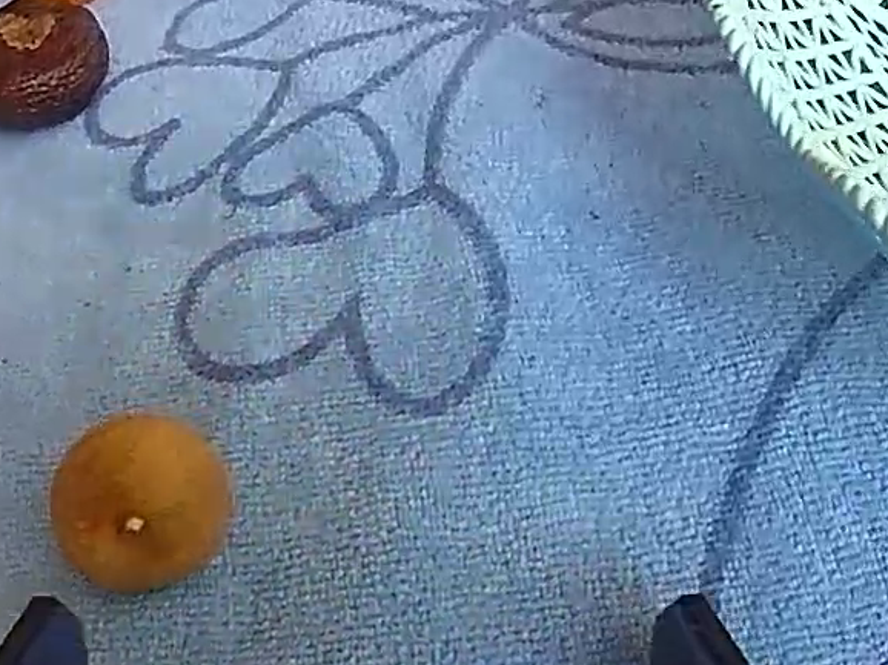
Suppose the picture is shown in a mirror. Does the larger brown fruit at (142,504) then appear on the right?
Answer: yes
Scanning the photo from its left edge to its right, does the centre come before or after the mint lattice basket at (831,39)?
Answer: before
